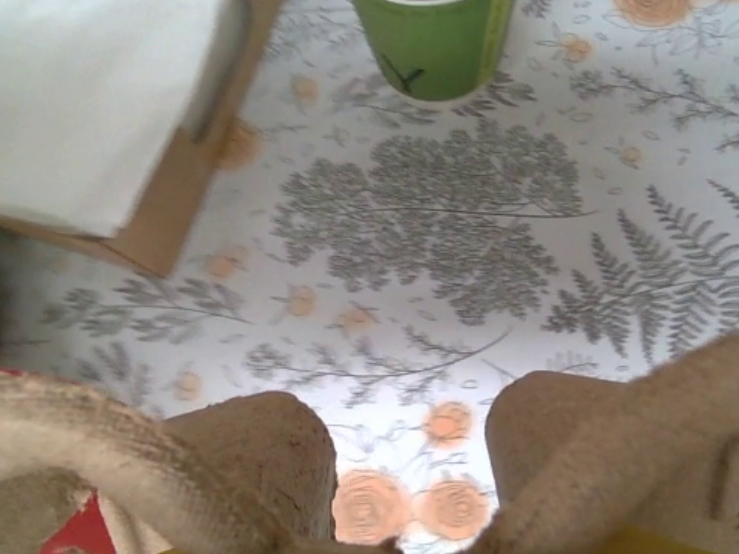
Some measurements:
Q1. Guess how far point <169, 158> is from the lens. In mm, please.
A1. 269 mm.

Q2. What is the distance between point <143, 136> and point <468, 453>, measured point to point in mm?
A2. 205 mm.

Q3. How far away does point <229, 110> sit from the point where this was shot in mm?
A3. 317 mm.

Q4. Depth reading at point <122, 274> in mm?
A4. 315 mm.

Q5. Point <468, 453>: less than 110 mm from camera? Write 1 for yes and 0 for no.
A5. 0

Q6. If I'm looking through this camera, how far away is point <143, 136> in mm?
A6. 271 mm.

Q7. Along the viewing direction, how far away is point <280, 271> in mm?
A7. 303 mm.

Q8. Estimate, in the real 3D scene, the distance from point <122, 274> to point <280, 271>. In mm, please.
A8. 85 mm.

